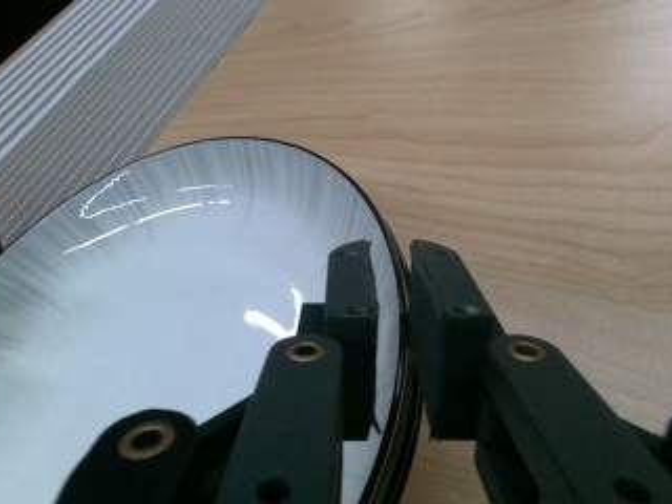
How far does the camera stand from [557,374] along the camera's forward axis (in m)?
0.063

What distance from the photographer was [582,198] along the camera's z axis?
0.169m

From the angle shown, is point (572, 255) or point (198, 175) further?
point (198, 175)

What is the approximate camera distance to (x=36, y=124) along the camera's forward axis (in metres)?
0.371

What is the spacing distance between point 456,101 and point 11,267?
0.684ft

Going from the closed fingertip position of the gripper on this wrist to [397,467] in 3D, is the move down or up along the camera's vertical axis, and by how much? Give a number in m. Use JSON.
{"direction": "down", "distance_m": 0.032}

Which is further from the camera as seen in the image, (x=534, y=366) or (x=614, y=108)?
(x=614, y=108)

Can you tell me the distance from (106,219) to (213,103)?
0.439 feet

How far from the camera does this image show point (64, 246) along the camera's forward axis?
193mm

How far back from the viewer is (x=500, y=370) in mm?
65

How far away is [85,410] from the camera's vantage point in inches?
6.90

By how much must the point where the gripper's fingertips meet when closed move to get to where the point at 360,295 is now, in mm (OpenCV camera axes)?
(-9, 1, -31)

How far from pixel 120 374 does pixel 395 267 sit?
130 millimetres

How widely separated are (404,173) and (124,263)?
0.416 feet

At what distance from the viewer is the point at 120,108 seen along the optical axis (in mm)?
339

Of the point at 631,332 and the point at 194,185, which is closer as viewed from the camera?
the point at 631,332

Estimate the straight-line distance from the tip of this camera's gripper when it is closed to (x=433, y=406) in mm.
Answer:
40

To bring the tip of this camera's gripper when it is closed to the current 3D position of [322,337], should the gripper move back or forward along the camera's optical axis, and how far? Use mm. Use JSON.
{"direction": "back", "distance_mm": 39}

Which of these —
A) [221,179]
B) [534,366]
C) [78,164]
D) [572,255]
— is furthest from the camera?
[78,164]

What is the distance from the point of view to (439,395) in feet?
0.249

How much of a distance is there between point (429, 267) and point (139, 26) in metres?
0.444

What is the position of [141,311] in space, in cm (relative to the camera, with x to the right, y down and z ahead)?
(-7.8, 2.4, 18.7)

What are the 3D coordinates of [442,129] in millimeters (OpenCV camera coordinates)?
(50, -58, 214)

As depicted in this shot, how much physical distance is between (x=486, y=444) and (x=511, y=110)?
0.175 metres

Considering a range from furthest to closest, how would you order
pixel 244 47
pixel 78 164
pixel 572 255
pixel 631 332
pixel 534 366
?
pixel 244 47 → pixel 78 164 → pixel 572 255 → pixel 631 332 → pixel 534 366

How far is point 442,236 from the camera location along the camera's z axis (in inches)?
7.09

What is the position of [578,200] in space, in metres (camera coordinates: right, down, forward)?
(0.092, -0.019, 0.169)
